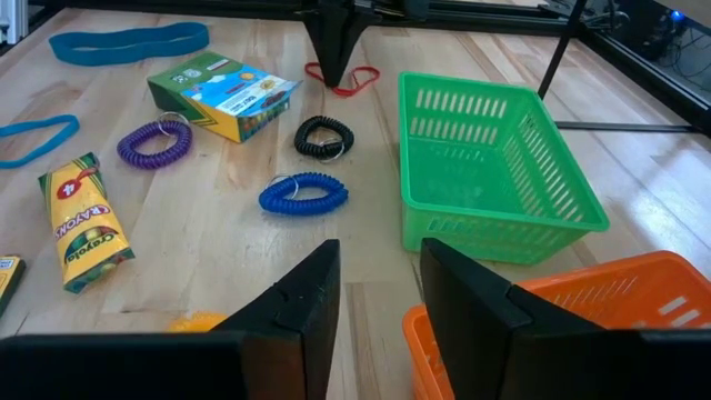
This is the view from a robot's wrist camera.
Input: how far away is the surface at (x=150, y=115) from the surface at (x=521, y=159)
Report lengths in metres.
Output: 0.314
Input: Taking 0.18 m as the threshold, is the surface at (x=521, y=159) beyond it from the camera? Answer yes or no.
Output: yes
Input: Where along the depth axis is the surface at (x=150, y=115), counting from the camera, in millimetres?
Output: 314
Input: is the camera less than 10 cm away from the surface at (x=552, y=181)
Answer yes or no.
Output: no
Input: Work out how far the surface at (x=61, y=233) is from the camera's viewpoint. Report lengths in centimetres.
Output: 20.0
